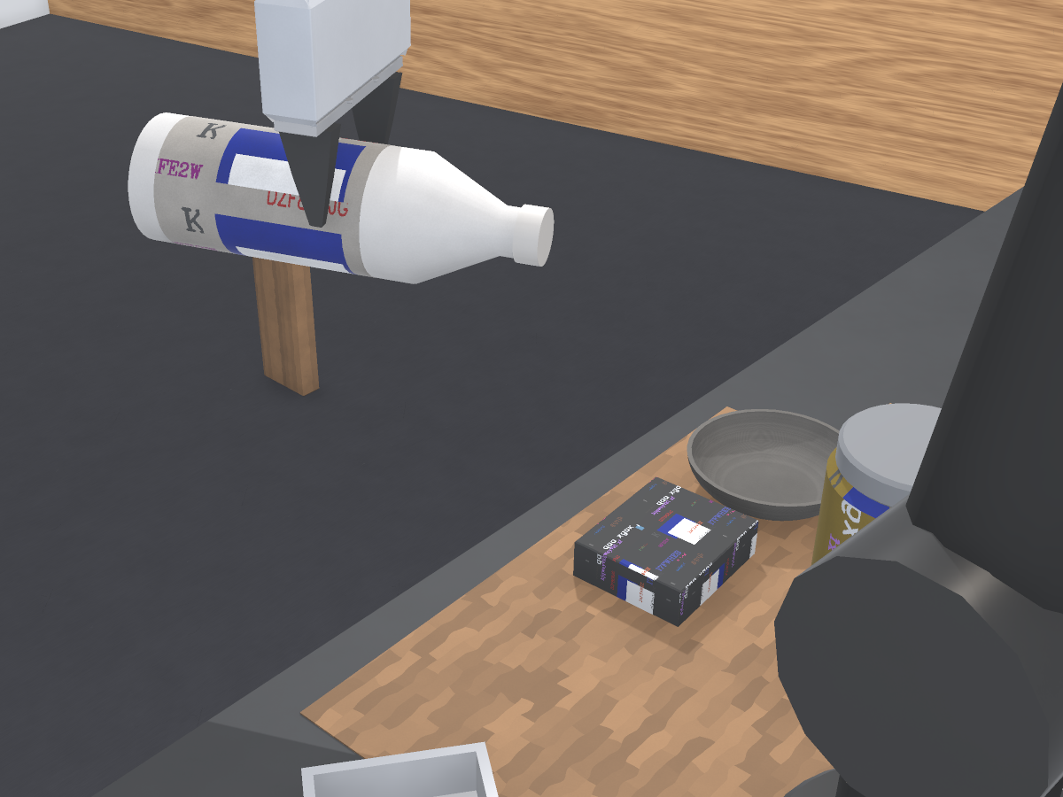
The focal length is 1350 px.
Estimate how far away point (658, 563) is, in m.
0.776
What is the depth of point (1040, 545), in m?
0.430
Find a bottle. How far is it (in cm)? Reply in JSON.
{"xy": [368, 211], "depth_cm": 67.2}
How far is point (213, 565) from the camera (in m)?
2.045
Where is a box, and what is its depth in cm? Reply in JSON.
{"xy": [665, 550], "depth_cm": 78.7}
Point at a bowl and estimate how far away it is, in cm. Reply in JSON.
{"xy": [764, 461], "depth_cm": 90.8}
